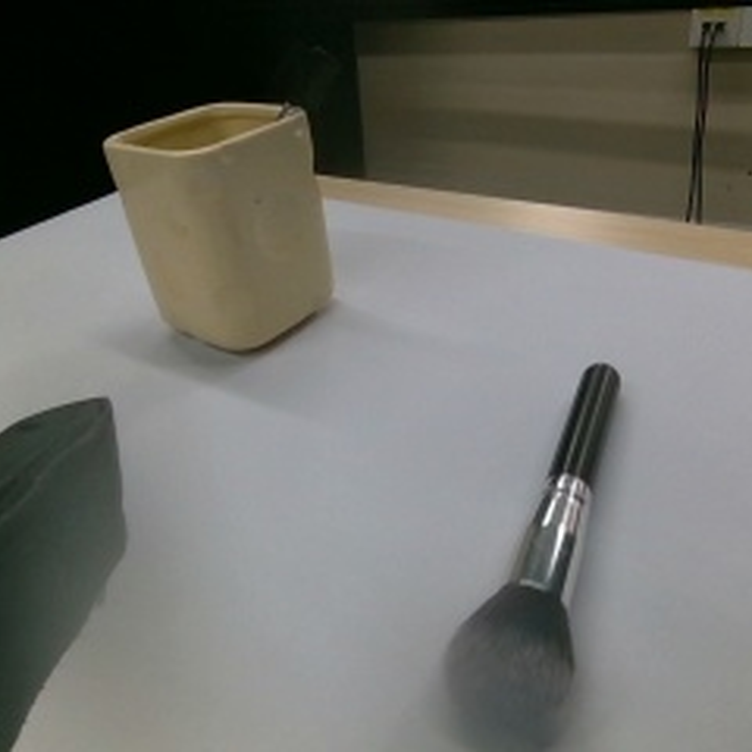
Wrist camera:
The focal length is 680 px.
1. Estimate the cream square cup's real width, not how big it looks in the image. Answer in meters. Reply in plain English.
I'd put it at 0.099 m.
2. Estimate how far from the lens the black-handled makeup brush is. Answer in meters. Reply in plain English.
Its depth is about 0.213 m.
